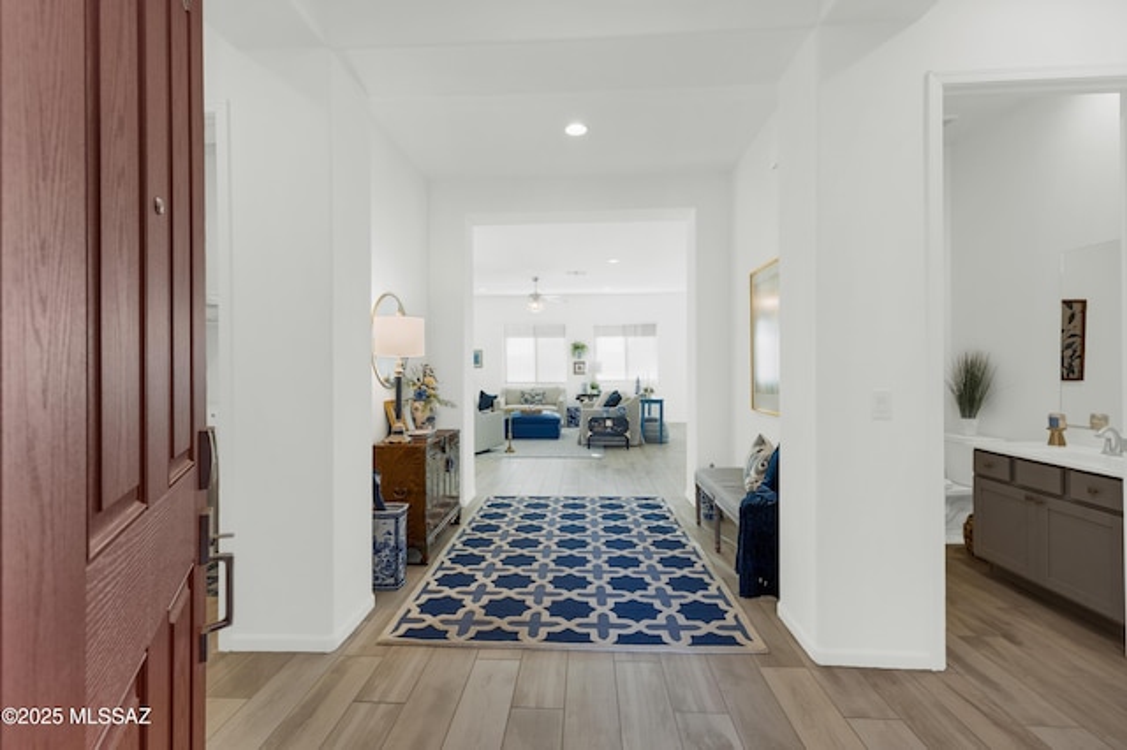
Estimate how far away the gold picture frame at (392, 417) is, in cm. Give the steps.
Edges: (393, 398), (393, 434)
Physical size ≈ 25.4 cm
Apparent size = 434 − 398 = 36 px
Focal length ≈ 550 px
Depth = focal length × physical size / apparent size = 550 × 25.4 / 36 = 388.1 cm
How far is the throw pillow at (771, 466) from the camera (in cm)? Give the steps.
Edges: (779, 446), (766, 488)
Physical size ≈ 25.0 cm
Apparent size = √((779 − 766)² + (488 − 446)²) = 44 px
Depth = focal length × physical size / apparent size = 550 × 25.0 / 44 = 312.5 cm
